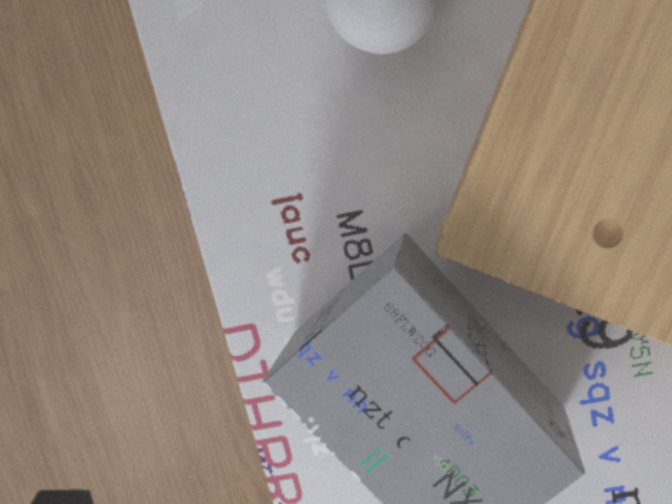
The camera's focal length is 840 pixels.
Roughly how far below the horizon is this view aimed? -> about 76 deg
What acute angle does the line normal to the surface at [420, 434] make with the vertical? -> about 0 deg
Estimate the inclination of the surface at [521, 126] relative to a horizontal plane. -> about 0 deg
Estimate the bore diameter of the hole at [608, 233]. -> about 1 centimeter
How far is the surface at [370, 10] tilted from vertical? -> about 68 deg
